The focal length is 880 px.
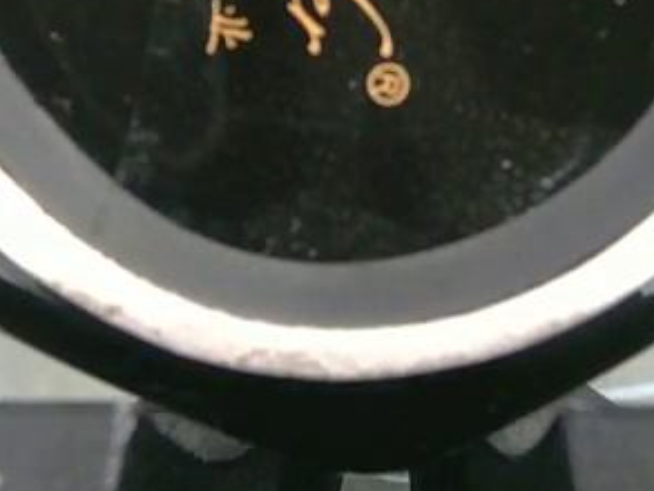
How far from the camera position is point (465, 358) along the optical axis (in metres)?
0.069

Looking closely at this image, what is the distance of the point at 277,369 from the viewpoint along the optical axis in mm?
70

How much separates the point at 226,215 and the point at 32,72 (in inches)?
0.76

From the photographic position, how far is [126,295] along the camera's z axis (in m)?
0.069

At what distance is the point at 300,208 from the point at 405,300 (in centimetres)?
1.1

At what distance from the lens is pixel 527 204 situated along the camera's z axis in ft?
0.232

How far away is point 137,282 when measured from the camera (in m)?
0.070

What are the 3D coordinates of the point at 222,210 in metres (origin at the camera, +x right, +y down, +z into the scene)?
(-0.008, -0.003, 0.071)

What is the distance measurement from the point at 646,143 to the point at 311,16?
0.030 meters

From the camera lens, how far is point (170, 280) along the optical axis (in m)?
0.070

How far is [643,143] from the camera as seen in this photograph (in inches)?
2.76

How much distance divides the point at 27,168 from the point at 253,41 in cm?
2.0

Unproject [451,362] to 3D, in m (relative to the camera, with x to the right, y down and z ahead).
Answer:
(0.010, 0.009, 0.069)

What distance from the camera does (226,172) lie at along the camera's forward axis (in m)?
0.072

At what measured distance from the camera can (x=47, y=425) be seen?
0.118ft

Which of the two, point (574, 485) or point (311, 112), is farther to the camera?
point (311, 112)

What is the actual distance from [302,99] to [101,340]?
0.080 feet

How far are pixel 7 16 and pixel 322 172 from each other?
0.028 m

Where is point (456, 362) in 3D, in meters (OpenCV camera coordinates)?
(0.010, 0.009, 0.069)

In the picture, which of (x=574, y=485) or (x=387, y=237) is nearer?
(x=574, y=485)

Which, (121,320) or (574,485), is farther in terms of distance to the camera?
(121,320)
